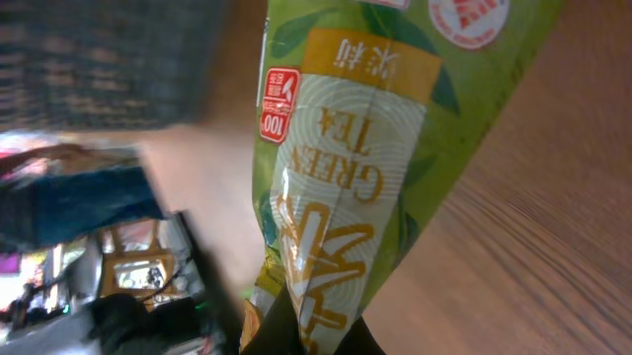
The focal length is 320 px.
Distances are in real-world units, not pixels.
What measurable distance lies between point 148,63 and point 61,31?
0.103 m

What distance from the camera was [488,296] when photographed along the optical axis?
8.57 inches

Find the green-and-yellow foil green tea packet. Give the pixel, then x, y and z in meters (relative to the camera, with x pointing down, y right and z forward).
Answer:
[336, 177], at (0.000, 0.005, 0.067)

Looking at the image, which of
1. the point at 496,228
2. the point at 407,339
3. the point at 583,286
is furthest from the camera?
the point at 407,339

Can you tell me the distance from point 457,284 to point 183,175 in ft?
1.637

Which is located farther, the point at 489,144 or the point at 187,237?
the point at 187,237

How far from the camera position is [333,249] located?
0.068 metres

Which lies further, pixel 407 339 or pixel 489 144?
pixel 407 339

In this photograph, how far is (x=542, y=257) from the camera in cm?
19.6

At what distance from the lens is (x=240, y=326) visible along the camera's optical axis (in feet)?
1.452

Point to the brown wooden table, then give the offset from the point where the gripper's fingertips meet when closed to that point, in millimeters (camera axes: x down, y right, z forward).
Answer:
[513, 246], offset (11, 131, 112)

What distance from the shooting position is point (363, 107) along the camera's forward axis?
0.215ft

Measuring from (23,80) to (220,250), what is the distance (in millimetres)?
322

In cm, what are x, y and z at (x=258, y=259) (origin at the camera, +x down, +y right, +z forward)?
(10.8, -7.1, 41.2)

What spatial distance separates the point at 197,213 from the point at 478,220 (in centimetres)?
45.0

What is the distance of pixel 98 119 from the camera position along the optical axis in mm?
452

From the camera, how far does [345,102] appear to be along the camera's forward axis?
0.217ft

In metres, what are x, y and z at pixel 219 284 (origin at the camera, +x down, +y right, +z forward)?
(0.165, -0.142, 0.487)

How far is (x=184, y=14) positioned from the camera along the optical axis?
0.452 metres
